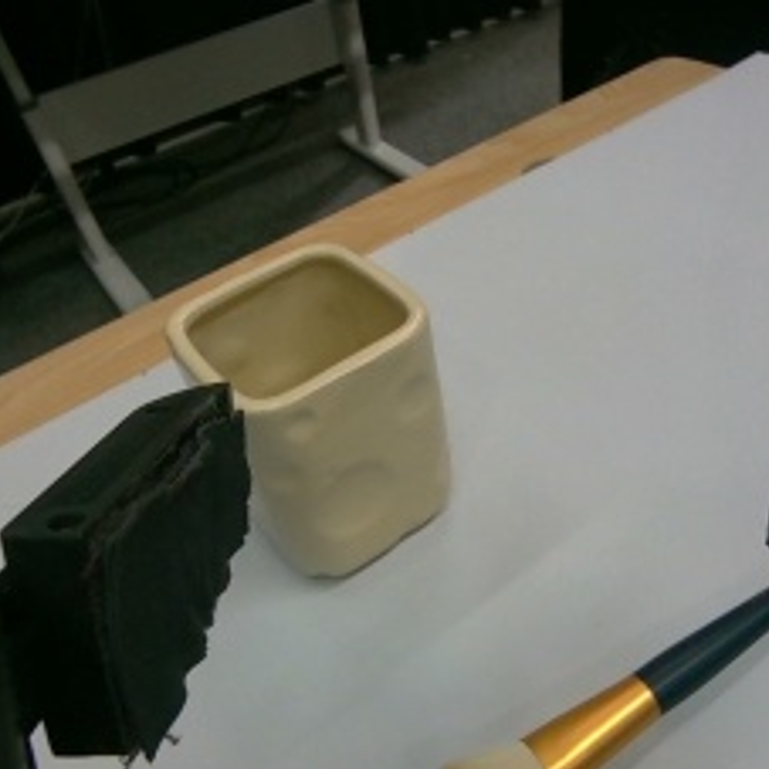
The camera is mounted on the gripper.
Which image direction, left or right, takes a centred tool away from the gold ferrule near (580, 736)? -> left
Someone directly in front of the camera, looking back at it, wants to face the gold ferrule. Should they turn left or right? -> left
